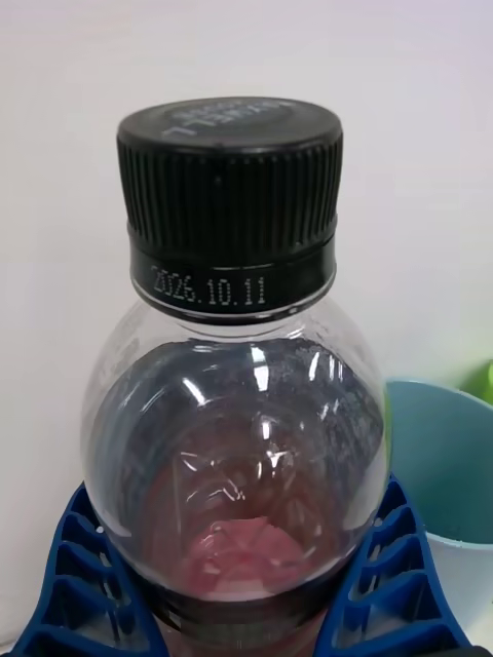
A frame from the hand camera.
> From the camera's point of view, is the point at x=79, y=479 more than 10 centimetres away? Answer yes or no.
yes
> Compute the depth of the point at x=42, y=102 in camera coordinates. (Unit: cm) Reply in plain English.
19.2 centimetres, roughly.
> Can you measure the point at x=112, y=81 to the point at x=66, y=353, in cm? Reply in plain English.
About 15.6 centimetres, straight-line.
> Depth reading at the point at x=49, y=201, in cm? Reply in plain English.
21.2 centimetres, roughly.
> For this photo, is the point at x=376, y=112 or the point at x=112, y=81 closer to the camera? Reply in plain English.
The point at x=112, y=81 is closer to the camera.
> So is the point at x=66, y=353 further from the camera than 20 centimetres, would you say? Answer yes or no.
yes
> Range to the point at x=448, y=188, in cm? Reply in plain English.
Looks like 29.3 centimetres.
